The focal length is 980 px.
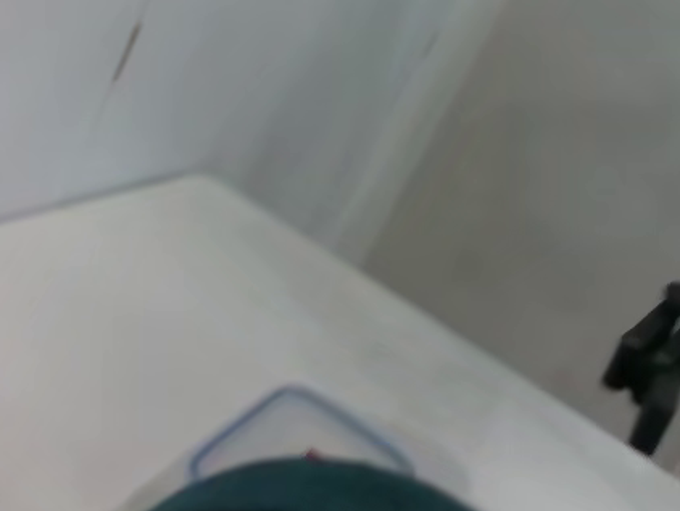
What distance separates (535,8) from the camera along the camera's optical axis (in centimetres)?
170.7

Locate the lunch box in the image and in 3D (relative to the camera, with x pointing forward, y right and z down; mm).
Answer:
[302, 429], at (624, -24, 109)

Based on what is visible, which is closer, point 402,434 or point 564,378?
point 402,434

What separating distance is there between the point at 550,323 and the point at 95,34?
133.6 centimetres

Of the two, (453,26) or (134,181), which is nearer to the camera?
(134,181)

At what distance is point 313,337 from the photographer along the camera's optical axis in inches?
28.96

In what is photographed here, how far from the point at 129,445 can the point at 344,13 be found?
1.917 ft

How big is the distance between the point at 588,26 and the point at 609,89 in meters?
0.115

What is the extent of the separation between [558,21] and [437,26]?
0.433m

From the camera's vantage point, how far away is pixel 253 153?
1.001 metres

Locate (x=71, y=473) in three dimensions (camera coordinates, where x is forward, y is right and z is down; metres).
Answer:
(0.495, -0.131, 0.106)

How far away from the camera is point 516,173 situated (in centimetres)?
177.9

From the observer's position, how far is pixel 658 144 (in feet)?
5.489

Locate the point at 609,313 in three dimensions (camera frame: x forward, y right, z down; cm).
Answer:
(176.7, 48.8, 10.5)

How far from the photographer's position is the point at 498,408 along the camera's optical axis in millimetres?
780

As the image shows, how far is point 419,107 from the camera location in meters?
1.560

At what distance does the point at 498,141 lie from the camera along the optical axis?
1781 millimetres

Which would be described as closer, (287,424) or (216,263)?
(287,424)
